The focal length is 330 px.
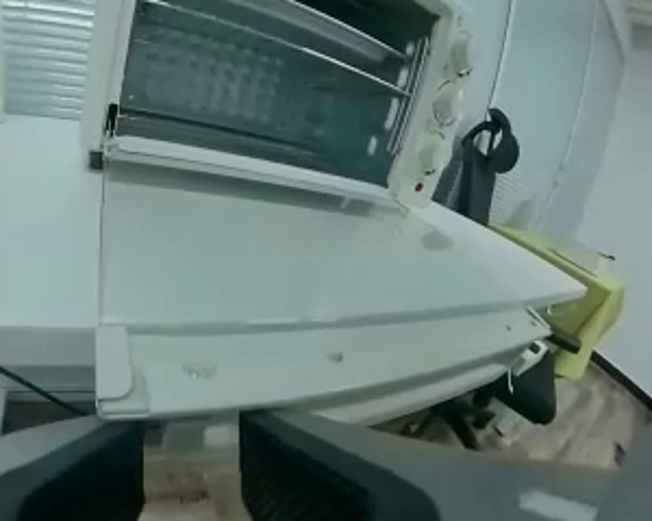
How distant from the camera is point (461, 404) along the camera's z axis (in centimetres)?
138.6

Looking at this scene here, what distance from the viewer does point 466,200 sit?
1.14m

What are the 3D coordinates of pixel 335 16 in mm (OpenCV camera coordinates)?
(31, -261, 326)

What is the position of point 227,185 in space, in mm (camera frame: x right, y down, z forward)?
(-90, -72, 299)

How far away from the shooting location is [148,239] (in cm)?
13.6

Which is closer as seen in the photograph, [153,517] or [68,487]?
[68,487]

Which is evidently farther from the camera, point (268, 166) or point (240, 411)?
point (268, 166)

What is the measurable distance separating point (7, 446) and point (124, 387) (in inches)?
1.39

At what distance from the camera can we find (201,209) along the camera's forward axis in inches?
7.55

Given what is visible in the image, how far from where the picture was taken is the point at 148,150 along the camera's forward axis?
9.04 inches

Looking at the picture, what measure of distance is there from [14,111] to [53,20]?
0.646 feet

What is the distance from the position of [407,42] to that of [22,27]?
64.0cm

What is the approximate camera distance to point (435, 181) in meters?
0.45

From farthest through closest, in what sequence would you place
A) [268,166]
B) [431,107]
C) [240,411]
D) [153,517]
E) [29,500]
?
[153,517] > [431,107] > [268,166] > [240,411] > [29,500]

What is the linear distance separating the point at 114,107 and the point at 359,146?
0.33m

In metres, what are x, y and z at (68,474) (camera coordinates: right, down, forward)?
(-0.046, 0.045, 0.044)

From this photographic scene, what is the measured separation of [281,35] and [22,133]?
34.3 cm

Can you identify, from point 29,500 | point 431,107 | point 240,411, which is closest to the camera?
point 29,500

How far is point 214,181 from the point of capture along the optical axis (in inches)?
11.97

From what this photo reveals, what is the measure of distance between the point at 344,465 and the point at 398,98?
0.42 meters

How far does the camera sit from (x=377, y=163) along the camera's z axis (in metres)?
0.44

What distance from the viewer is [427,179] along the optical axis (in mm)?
442
